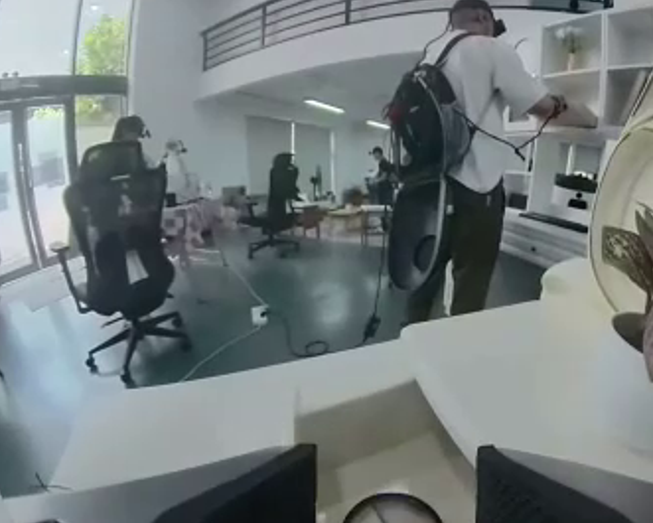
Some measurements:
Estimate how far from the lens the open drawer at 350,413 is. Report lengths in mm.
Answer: about 167 mm
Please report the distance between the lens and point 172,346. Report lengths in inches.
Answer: about 72.8 in
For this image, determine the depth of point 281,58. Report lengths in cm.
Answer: about 402.0 cm
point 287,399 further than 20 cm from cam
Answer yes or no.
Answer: yes
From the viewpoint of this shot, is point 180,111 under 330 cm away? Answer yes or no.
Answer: no
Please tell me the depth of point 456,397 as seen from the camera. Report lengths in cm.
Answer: about 13.2 cm
